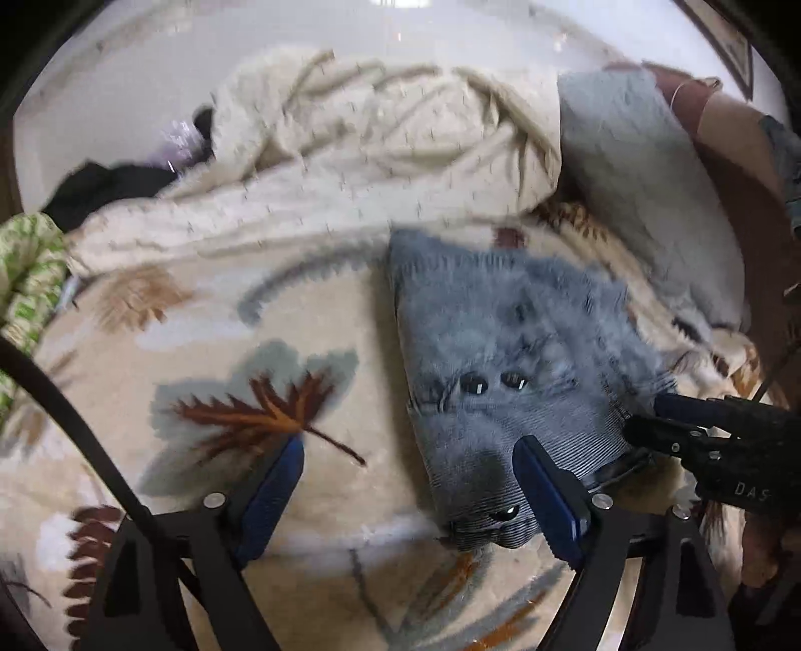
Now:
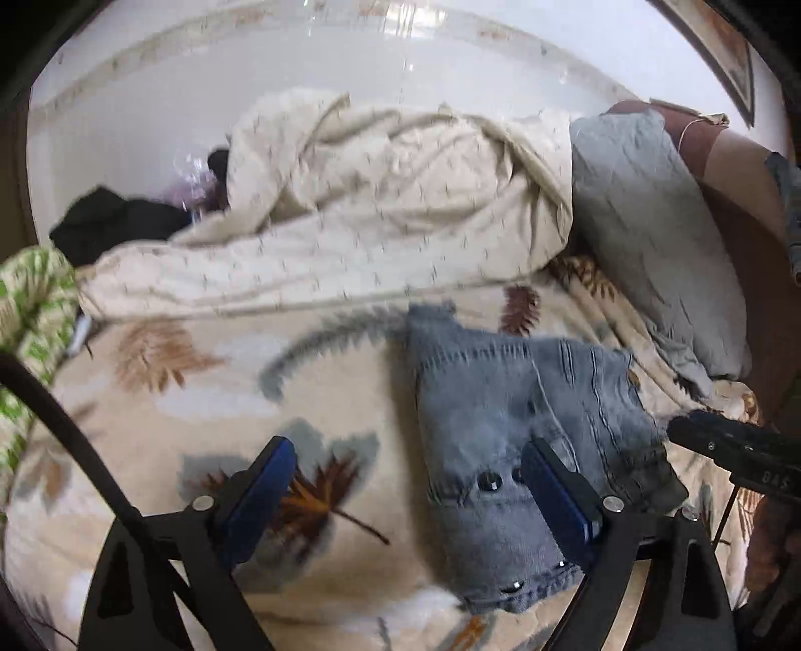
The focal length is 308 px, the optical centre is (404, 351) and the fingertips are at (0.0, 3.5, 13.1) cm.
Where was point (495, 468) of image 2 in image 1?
[480, 370]
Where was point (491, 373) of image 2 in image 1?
[476, 280]
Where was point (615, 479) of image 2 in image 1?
[618, 400]
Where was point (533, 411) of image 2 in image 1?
[523, 319]
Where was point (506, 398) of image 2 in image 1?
[494, 304]
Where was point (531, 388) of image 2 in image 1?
[521, 297]
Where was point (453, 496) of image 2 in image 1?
[433, 400]
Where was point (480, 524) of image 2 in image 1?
[464, 431]
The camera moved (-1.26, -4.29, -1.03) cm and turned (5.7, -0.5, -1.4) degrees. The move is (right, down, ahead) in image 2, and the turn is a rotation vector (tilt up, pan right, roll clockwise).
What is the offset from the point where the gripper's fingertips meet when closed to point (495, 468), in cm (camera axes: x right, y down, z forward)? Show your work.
In image 1: (480, 370)
Lens distortion: too large to triangulate
Estimated depth ≈ 17.2 cm
Right of the camera ≈ 5.5 cm
Down from the camera ≈ 7.1 cm
Offset = (right, down, depth) - fingertips = (5.5, 7.1, 17.2) - (0.0, 3.5, 13.1) = (5.5, 3.6, 4.1) cm
Would the fingertips close on that exact spot? no
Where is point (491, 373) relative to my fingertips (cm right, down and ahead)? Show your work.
In image 1: (476, 280)
Lens distortion: small
With the camera's turn undone = (476, 280) rotated by (-5.7, 0.5, 1.4) degrees = (479, 313)
Shift in y = 313 - 373 = -60 px
Pixels from centre = 313 - 351 = -38 px
Depth = (focal length · move down - pixels from centre · move ahead) / shift = (308 · (-4.29) - (-38) · (-1.03)) / (-60) = (-1321.32 - 39.14) / (-60) = -1360.46 / (-60) = 22.7 cm
Right of the camera = (x - centre x) · depth / focal length = (491 - 404) · 22.7 / 308 = 6.4 cm
Down from the camera = (y - centre y) · depth / focal length = (373 - 351) · 22.7 / 308 = 1.6 cm
Offset = (right, down, depth) - fingertips = (6.4, 1.6, 22.7) - (0.0, 3.5, 13.1) = (6.4, -1.9, 9.6) cm
Would the fingertips close on that exact spot? no
